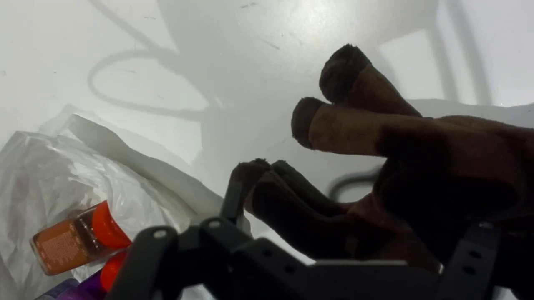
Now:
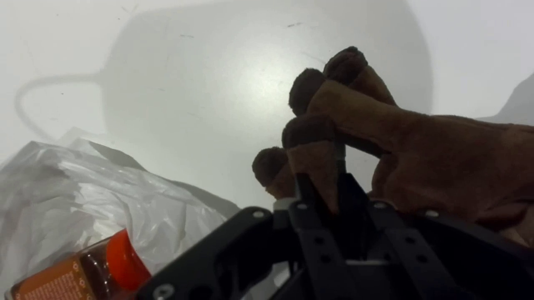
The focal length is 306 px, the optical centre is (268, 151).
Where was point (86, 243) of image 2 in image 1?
[88, 204]
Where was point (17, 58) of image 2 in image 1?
[16, 37]
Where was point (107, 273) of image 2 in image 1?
[94, 235]
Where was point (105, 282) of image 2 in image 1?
[93, 241]
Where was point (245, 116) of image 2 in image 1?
[206, 101]
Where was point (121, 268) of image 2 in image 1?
[103, 231]
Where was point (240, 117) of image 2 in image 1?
[202, 102]
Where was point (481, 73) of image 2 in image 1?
[441, 66]
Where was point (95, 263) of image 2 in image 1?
[85, 226]
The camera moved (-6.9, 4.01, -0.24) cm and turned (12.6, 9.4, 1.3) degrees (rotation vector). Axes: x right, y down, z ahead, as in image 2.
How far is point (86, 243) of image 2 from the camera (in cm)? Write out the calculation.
Same point in image 1: (88, 204)
Lens distortion: small
Corrected for the turn = (88, 204) rotated by (-12.6, -9.4, -1.3) degrees = (-3, 295)
Disparity in x = -3 - 86 = -89 px
Pixels from centre = -3 - 268 = -271 px
Depth = (focal length * move right - pixels from centre * move ahead) / disparity = (306 * (-6.9) - (-271) * (-0.24)) / (-89) = (-2111.4 - 65.04) / (-89) = -2176.44 / (-89) = 24.5 cm
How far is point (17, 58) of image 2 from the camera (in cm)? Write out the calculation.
Same point in image 1: (16, 37)
Lens distortion: small
Corrected for the turn = (16, 37) rotated by (-12.6, -9.4, -1.3) degrees = (-65, 104)
Disparity in x = -65 - 17 = -82 px
Pixels from centre = -65 - 268 = -333 px
Depth = (focal length * move right - pixels from centre * move ahead) / disparity = (306 * (-6.9) - (-333) * (-0.24)) / (-82) = (-2111.4 - 79.92) / (-82) = -2191.32 / (-82) = 26.7 cm
